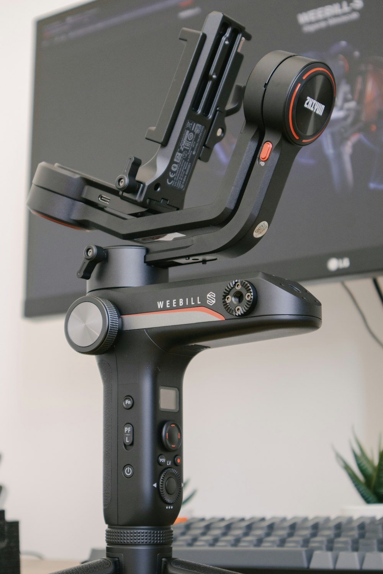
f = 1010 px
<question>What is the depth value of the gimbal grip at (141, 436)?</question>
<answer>about 58.4 cm</answer>
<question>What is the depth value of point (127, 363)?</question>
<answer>about 60.2 cm</answer>
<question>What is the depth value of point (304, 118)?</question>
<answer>about 58.2 cm</answer>
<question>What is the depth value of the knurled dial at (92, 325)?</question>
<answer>about 60.1 cm</answer>
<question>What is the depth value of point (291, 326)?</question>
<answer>about 56.5 cm</answer>
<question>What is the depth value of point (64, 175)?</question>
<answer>about 64.4 cm</answer>
